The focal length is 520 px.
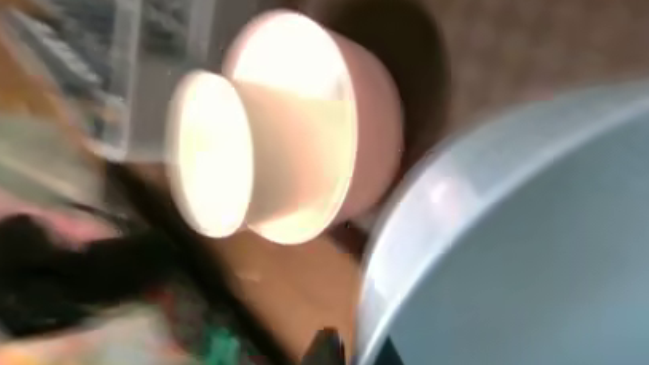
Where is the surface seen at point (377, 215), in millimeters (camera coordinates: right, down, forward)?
(29, 19, 287)

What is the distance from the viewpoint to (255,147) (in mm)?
222

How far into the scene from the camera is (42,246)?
409mm

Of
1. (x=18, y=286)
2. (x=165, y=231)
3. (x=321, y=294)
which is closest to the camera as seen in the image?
(x=321, y=294)

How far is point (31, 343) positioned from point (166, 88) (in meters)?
0.249

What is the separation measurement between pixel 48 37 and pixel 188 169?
373 millimetres

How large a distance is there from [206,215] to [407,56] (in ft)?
0.421

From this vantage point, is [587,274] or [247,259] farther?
[247,259]

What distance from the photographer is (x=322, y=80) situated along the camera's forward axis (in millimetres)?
252

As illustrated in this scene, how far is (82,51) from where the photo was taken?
501 mm

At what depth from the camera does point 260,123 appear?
225 millimetres

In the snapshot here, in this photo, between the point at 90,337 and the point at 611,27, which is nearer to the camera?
the point at 611,27

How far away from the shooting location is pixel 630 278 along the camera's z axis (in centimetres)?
12.8

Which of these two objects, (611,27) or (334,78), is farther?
(334,78)

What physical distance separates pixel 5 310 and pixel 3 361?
0.216 ft

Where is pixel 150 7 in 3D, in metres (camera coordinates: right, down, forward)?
(-0.097, -0.099, 0.294)

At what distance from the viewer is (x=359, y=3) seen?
286 millimetres

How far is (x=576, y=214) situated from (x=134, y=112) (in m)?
0.264

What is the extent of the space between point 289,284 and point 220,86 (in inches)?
6.52

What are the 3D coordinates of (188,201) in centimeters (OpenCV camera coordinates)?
(-6.8, 1.0, 26.5)

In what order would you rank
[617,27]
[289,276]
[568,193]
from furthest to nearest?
1. [289,276]
2. [617,27]
3. [568,193]

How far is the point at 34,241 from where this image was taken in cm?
40.8

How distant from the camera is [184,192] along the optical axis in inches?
10.53
